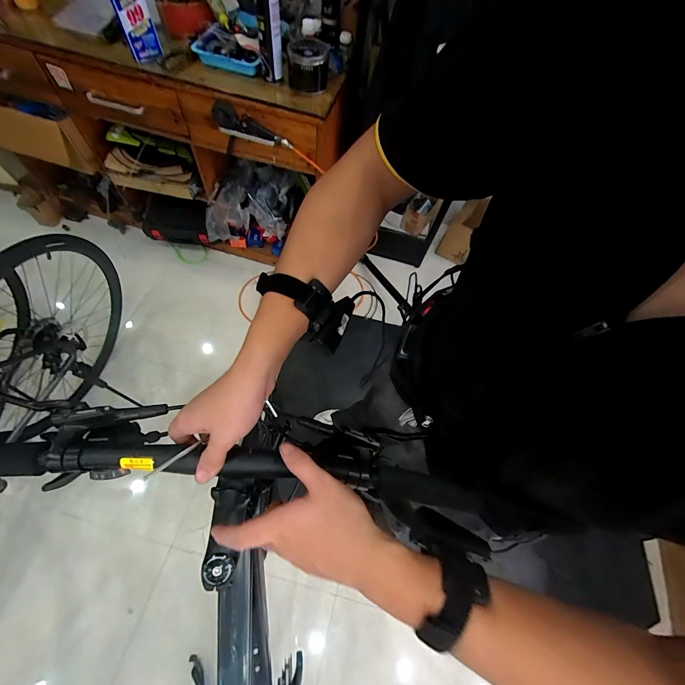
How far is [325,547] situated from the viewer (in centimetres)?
26.8

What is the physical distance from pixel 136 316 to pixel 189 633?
1.247m

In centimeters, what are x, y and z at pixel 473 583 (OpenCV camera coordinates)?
(10.3, 18.9, 25.0)

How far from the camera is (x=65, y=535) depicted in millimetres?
1092

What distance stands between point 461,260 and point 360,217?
5.421 feet

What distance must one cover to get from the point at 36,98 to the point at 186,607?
1.926 m

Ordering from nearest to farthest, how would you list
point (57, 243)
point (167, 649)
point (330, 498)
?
point (330, 498), point (57, 243), point (167, 649)

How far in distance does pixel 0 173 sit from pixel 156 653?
91.04 inches

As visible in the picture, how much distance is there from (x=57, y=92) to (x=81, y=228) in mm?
789

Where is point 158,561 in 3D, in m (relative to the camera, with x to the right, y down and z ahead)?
(-0.669, 0.796, 1.151)

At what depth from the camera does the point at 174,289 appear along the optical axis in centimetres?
157.6

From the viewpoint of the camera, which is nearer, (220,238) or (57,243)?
(57,243)

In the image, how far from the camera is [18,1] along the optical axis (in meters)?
1.113

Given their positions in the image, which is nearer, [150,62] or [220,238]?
[150,62]

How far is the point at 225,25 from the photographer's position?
3.492 ft

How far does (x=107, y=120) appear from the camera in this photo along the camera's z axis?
119.9 centimetres

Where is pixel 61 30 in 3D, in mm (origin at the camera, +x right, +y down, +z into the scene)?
(-914, -1015, 1032)

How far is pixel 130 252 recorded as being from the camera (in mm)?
1715

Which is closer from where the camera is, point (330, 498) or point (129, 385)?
point (330, 498)

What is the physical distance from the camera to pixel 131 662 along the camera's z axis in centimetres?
99.0

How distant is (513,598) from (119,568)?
1373 millimetres

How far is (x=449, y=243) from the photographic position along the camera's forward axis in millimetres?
1787

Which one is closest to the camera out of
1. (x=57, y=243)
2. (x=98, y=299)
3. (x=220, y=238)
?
(x=57, y=243)
